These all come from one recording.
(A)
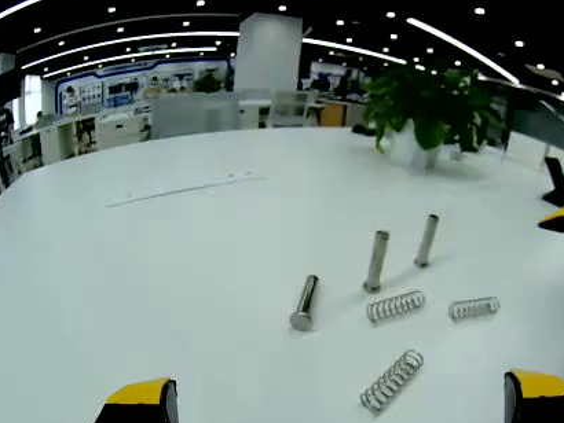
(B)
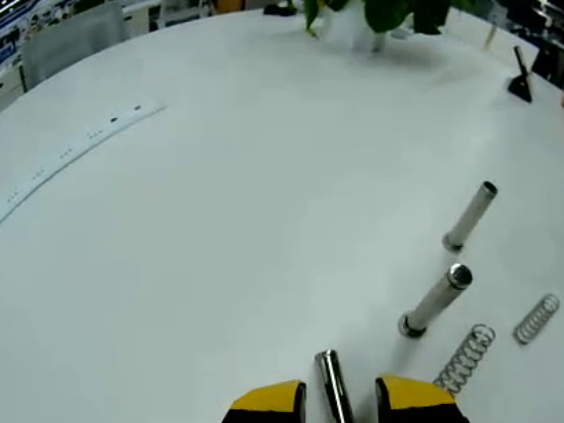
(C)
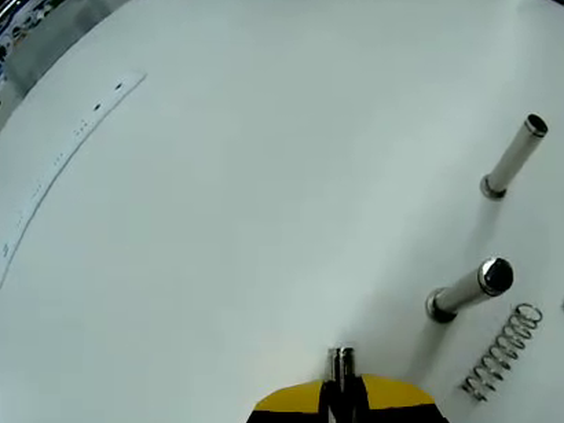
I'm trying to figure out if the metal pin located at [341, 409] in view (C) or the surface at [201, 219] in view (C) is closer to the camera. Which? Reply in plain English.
The nearer one is the metal pin located at [341, 409] in view (C).
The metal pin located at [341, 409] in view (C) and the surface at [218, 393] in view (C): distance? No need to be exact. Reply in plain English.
Approximately 62 millimetres.
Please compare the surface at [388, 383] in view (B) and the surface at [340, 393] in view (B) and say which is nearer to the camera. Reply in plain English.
The surface at [388, 383] in view (B) is closest.
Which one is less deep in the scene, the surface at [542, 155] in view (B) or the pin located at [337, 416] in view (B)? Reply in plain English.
It looks like the pin located at [337, 416] in view (B) is nearer.
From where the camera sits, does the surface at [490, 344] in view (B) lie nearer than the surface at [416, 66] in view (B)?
Yes
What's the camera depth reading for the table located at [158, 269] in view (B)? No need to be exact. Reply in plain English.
Its depth is about 173 millimetres.
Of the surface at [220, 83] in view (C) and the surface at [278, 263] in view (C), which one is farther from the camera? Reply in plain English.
The surface at [220, 83] in view (C) lies farther out.
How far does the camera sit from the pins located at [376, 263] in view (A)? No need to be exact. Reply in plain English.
Depth: 240 millimetres.
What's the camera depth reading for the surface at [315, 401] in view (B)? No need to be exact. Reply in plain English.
120 millimetres.
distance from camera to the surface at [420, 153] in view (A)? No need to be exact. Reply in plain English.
686 millimetres.
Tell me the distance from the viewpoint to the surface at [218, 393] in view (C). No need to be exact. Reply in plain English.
124 millimetres, roughly.
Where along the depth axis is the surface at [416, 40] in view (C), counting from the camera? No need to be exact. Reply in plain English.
About 219 millimetres from the camera.
